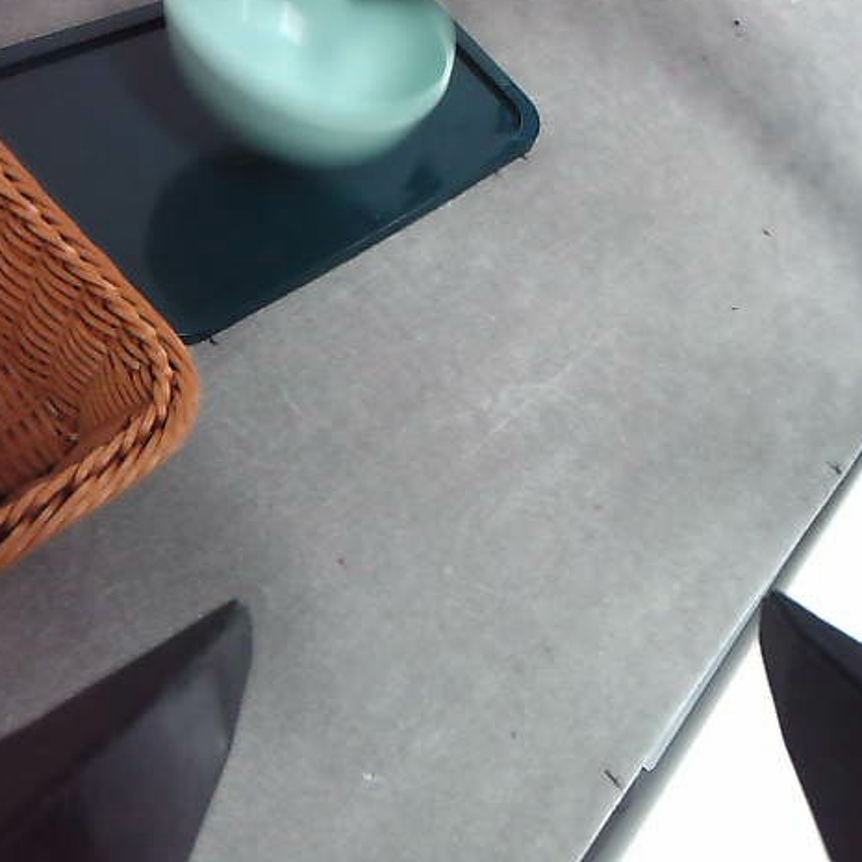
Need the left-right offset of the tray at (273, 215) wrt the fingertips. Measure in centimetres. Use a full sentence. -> Laterally, the tray at (273, 215) lies away from the gripper tips by 11.3 centimetres to the left.
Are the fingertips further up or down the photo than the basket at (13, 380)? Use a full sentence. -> In the photo, the fingertips appear further down.
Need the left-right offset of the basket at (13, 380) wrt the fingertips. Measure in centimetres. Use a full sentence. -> Laterally, the basket at (13, 380) lies away from the gripper tips by 18.6 centimetres to the left.
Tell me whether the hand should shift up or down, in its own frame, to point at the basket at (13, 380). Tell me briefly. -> Go down.
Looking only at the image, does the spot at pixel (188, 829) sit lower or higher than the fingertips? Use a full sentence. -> The spot at pixel (188, 829) is lower in the image.
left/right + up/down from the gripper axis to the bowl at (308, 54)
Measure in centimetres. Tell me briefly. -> You'd move 10.0 centimetres to the left and 9.3 centimetres up.
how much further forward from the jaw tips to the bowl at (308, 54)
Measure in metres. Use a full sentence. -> The gripper's remaining advance to be level with the bowl at (308, 54) is 0.349 metres.
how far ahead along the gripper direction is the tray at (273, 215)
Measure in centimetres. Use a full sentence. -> In the gripper's forward direction, the gap from the tips to the tray at (273, 215) measures 30.2 centimetres.
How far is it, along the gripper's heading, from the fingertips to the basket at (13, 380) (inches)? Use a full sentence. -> Only counting the approach direction, the basket at (13, 380) is forward of the fingertip plane by 7.7 inches.
